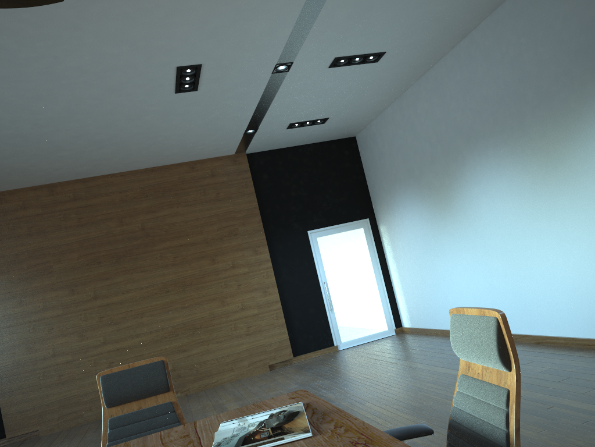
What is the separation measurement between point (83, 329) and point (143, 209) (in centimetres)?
208

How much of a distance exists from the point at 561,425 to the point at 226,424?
8.06 ft

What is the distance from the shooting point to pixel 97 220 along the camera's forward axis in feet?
26.7

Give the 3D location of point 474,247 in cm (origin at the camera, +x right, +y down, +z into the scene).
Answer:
(234, 0, 682)

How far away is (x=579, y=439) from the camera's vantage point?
3207 mm

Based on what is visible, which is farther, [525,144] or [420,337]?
[420,337]

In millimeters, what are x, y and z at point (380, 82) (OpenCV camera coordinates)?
(1134, -2240, 7001)

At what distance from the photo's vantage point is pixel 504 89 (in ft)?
18.7

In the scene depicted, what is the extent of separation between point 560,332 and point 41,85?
19.4 feet

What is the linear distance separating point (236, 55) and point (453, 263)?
13.7 feet

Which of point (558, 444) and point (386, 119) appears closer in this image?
point (558, 444)

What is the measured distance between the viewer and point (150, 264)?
827 cm

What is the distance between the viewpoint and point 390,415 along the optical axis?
4.59m

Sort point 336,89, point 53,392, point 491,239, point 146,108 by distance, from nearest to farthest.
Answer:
point 146,108 < point 491,239 < point 336,89 < point 53,392

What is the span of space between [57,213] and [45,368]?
7.73ft

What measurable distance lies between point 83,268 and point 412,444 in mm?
6051

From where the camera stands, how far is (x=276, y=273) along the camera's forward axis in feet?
29.2

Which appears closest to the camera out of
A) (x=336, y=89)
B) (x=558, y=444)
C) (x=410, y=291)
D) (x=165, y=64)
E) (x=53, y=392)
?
(x=558, y=444)

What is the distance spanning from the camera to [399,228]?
870 cm

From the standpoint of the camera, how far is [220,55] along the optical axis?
5.12 meters

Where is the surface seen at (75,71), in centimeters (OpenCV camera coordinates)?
(-206, -163, 478)

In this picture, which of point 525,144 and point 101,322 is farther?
point 101,322

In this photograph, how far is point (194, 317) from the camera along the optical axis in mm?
8352
